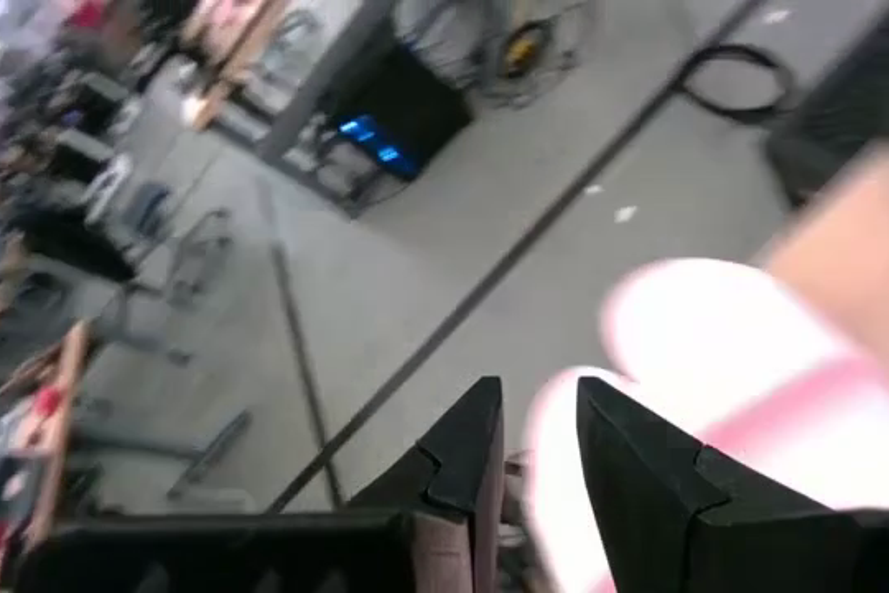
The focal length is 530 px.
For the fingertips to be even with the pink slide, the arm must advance 5.4 in.
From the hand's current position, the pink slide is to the right.
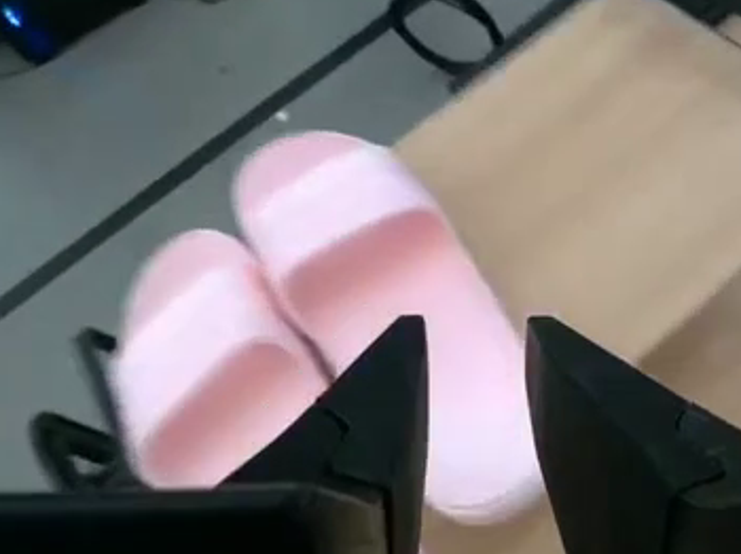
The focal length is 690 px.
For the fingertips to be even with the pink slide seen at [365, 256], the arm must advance 8.7 in.
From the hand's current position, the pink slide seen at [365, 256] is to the left.
